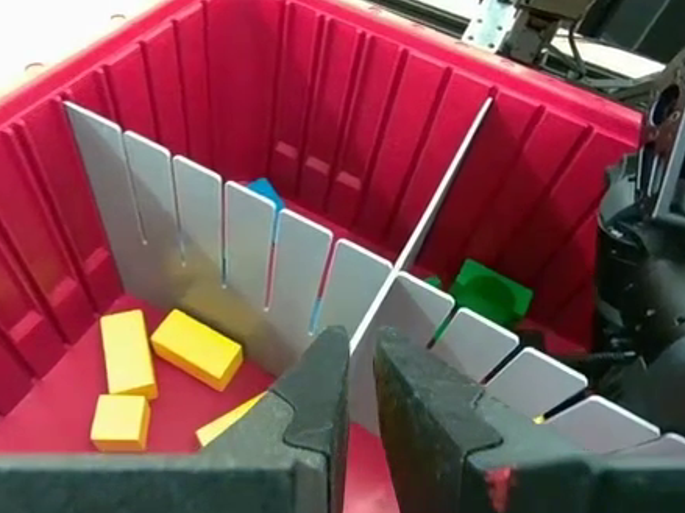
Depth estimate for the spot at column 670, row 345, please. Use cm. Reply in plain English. The scene depth at the spot at column 670, row 345 is 21.0 cm.
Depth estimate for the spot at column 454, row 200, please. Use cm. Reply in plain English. The scene depth at the spot at column 454, row 200 is 40.0 cm.
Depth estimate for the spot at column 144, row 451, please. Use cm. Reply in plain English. The scene depth at the spot at column 144, row 451 is 32.7 cm.
